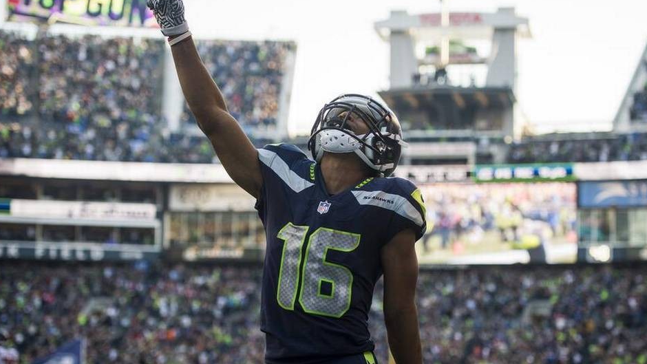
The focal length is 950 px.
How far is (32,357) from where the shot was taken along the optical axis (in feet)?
106

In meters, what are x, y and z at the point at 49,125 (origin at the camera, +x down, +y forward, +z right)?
(-2.60, 43.87, -12.62)

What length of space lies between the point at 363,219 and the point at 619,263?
120ft

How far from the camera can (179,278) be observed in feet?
132

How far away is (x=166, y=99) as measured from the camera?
4793cm

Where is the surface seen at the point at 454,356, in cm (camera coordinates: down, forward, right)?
(564, 3077, 425)

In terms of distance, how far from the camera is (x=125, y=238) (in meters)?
43.1

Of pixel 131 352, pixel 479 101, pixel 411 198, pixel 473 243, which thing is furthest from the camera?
pixel 479 101

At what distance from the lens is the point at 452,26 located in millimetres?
46686

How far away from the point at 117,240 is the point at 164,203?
2706mm

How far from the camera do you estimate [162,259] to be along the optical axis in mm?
42365

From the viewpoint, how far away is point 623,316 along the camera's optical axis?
32.8 metres

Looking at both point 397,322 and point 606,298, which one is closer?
point 397,322

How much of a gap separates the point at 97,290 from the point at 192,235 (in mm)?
5202

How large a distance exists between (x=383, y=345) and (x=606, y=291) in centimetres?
933

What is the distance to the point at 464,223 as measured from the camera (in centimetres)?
3895

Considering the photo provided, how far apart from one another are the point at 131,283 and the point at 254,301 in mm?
5634

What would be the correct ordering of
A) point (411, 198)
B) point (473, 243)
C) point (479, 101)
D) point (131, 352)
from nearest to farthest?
point (411, 198) < point (131, 352) < point (473, 243) < point (479, 101)

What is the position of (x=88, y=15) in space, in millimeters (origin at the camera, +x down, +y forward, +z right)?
(-8650, 49369, -12206)

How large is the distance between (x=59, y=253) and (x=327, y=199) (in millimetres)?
40033

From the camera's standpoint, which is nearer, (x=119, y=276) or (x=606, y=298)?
(x=606, y=298)

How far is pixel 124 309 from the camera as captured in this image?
123 ft

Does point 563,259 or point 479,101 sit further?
point 479,101
